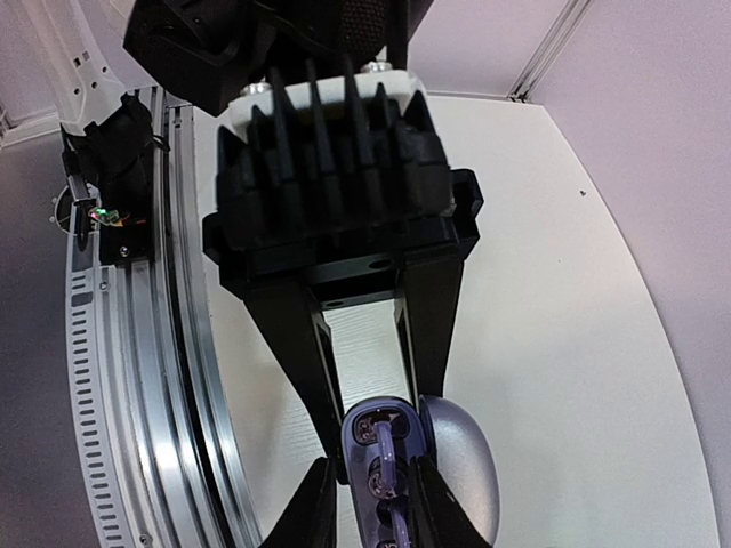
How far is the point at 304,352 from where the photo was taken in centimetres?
12.4

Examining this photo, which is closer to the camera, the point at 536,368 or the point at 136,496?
the point at 136,496

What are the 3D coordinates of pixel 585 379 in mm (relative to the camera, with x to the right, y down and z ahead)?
(304, 148, 471)

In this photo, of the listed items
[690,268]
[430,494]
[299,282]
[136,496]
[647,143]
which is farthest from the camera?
[647,143]

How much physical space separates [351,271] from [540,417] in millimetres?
415

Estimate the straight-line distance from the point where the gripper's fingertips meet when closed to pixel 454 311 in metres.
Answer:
0.059

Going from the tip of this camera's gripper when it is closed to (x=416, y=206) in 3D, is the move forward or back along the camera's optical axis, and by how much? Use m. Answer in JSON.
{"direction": "back", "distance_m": 0.037}

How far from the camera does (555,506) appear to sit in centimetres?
38.5

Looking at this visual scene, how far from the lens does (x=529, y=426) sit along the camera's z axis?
42.5 cm

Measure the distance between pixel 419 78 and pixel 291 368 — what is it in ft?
2.302

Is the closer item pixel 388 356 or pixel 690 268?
pixel 388 356

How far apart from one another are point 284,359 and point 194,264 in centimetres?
34.0

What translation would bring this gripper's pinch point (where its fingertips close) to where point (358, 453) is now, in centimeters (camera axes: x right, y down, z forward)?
(-0.4, 0.5, 2.3)

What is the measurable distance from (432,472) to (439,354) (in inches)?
1.98

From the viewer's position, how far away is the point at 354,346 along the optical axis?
1.382ft

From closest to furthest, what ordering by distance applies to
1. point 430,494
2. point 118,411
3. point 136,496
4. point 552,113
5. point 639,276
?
point 430,494, point 136,496, point 118,411, point 639,276, point 552,113

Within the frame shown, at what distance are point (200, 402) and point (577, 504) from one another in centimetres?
47.1

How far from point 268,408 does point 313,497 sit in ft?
1.065

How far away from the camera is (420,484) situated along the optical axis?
0.077m

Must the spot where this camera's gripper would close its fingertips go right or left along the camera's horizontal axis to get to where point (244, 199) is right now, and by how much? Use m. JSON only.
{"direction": "left", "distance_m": 0.018}

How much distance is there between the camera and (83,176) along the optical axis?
1.053ft

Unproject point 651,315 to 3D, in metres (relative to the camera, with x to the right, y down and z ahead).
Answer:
(0.502, 0.075, 0.559)

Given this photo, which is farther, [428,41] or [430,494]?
[428,41]

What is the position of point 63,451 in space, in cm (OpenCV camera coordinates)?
(-31.4, 18.5, 28.8)

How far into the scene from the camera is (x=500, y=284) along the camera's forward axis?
50.3 centimetres

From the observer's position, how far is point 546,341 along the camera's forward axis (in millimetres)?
482

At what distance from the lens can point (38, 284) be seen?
1.150 feet
